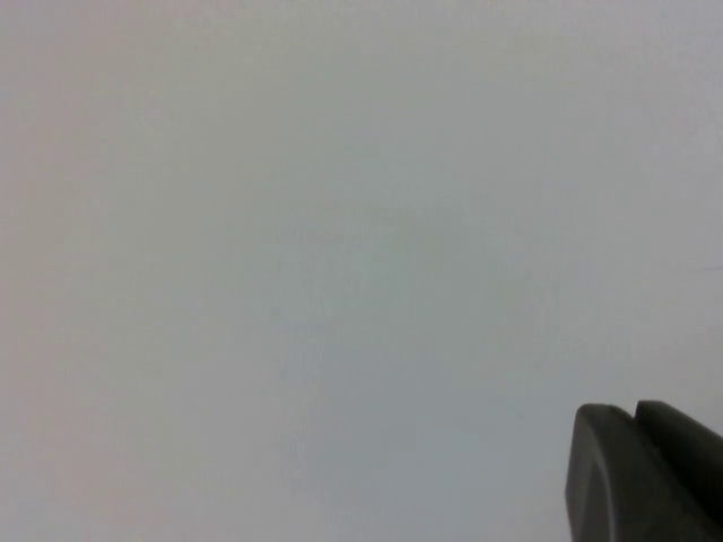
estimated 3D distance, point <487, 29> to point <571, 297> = 7 in
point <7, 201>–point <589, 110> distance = 15 in
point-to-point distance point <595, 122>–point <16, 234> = 15 in
